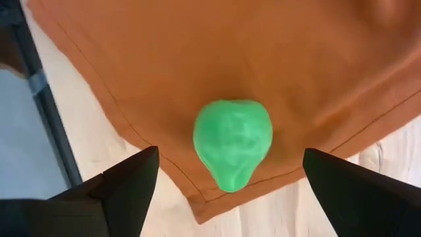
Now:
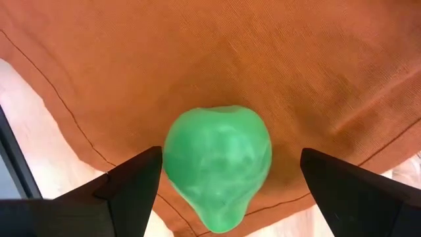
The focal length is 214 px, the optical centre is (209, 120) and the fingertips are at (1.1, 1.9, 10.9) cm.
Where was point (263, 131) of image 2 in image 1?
[267, 118]
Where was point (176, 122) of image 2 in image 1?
[205, 109]
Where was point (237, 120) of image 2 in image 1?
[250, 109]
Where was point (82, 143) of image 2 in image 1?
[122, 122]
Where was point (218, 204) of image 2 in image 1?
[232, 169]
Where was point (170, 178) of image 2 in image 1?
[196, 148]
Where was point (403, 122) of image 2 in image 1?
[368, 119]
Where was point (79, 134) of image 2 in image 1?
[119, 115]
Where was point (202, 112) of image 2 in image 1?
[226, 103]
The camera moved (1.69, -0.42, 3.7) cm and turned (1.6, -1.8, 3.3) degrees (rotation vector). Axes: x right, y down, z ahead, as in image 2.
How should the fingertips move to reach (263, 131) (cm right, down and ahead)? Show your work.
In image 1: (267, 118)
Lens distortion: small, but the point shifts too little to triangulate reliably
Estimated depth ≈ 9.8 cm
Right of the camera = (x - centre x) * depth / focal length = (263 - 209) * 9.8 / 214 = 2.5 cm
Down from the camera = (y - centre y) * depth / focal length = (131 - 120) * 9.8 / 214 = 0.5 cm
From the fingertips = (right, down, depth) - fingertips = (2.5, 0.5, 9.8) - (1.1, 1.9, 10.9) = (1.4, -1.4, -1.1) cm
Between the fingers? maybe
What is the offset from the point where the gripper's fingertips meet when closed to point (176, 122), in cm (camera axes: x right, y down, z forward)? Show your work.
In image 1: (205, 109)
Lens distortion: small
Without the rotation = (205, 109) rotated by (-1.6, 1.8, -3.3) degrees = (211, 115)
Parallax in x = 211 - 176 = 35 px
Pixels from centre = 211 - 209 = 2 px
Depth = (focal length * move right - pixels from centre * move ahead) / parallax = (214 * 1.69 - 2 * 3.7) / 35 = (361.66 - 7.4) / 35 = 354.26 / 35 = 10.1 cm
Right of the camera = (x - centre x) * depth / focal length = (176 - 209) * 10.1 / 214 = -1.6 cm
Down from the camera = (y - centre y) * depth / focal length = (122 - 120) * 10.1 / 214 = 0.1 cm
From the fingertips = (right, down, depth) - fingertips = (-1.6, 0.1, 10.1) - (1.1, 1.9, 10.9) = (-2.7, -1.8, -0.8) cm
Between the fingers? no
